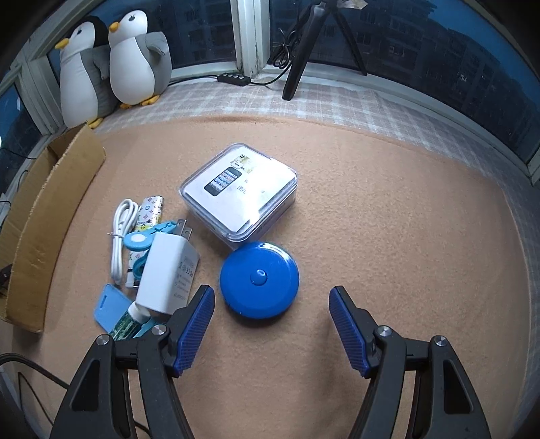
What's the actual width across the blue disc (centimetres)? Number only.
4.9

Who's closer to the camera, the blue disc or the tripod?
blue disc

